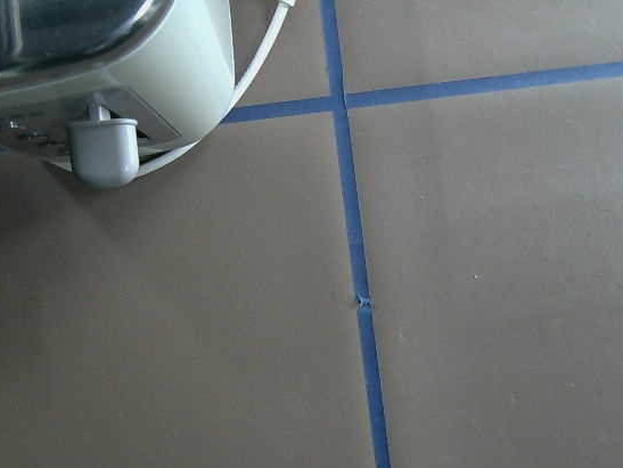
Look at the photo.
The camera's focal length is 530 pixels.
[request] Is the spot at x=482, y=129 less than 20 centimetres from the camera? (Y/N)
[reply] N
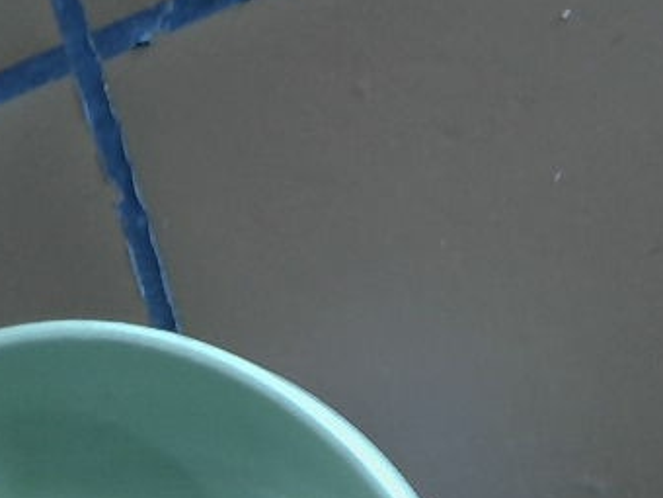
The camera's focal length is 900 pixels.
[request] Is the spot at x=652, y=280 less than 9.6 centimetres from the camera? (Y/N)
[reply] N
